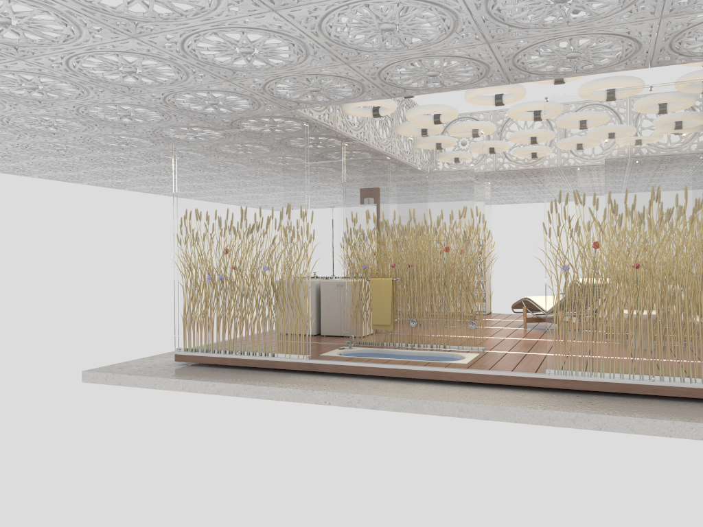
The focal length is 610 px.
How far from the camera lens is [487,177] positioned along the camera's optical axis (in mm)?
12749

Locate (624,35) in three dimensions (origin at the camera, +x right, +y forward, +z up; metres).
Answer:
(2.08, 4.64, 1.74)

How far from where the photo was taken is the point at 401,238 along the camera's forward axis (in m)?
7.55

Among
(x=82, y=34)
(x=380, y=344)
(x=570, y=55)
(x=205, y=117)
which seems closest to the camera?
(x=82, y=34)

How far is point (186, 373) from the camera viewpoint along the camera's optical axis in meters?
6.84

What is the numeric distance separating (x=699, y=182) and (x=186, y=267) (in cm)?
542

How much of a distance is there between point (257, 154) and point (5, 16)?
3056mm

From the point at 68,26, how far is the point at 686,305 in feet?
17.7

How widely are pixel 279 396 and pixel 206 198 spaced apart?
2.57 meters

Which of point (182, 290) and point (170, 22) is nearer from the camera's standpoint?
point (170, 22)

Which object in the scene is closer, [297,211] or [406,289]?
[297,211]

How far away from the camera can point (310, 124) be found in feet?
25.0

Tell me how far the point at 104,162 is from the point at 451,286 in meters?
6.56

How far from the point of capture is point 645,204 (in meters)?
5.36

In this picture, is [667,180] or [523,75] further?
[523,75]

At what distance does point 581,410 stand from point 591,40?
2.97 meters

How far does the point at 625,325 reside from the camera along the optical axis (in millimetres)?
5431

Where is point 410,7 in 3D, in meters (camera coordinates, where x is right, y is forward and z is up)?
(0.61, 6.29, 2.64)

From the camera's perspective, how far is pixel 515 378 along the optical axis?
583 centimetres

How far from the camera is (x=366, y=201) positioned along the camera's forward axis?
7728 mm

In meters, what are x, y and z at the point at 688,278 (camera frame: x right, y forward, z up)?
(2.90, 5.24, -0.13)

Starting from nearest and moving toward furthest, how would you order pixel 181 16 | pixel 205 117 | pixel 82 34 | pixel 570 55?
pixel 181 16
pixel 82 34
pixel 570 55
pixel 205 117

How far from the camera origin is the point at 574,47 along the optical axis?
489 centimetres
